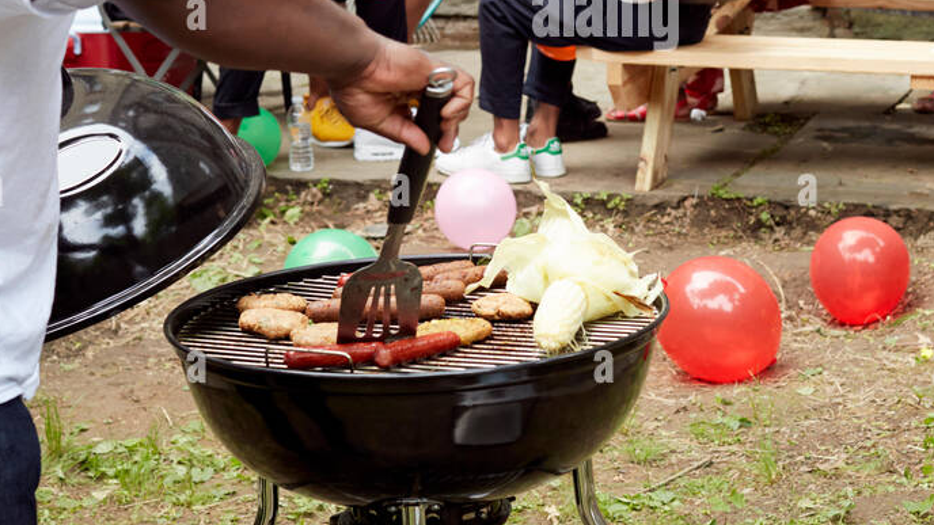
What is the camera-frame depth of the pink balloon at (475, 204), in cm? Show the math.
Opposite edges: (434, 209), (517, 209)
Physical span across the line of sight ~ 25.9 cm
Apparent span = 517 - 434 = 83 px
Focal length ~ 1910 px
Distance from the camera = focal length * physical span / apparent span = 1910 * 25.9 / 83 = 596.0 cm
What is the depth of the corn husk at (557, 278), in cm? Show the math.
Opposite edges: (538, 187), (662, 288)
Physical span across the line of sight ~ 26.9 cm
Apparent span = sqrt((662 - 538)**2 + (288 - 187)**2) = 160 px
Distance from the camera = focal length * physical span / apparent span = 1910 * 26.9 / 160 = 321.1 cm
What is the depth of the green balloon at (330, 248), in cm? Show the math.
Opposite edges: (284, 259), (376, 251)
Physical span across the line of sight ~ 26.2 cm
Apparent span = sqrt((376 - 284)**2 + (259 - 251)**2) = 92 px
Distance from the camera = focal length * physical span / apparent span = 1910 * 26.2 / 92 = 543.9 cm
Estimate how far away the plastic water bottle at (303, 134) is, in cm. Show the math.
Opposite edges: (300, 96), (300, 172)
Physical span across the line of sight ~ 29.6 cm
Apparent span = 172 - 96 = 76 px
Distance from the camera = focal length * physical span / apparent span = 1910 * 29.6 / 76 = 743.9 cm
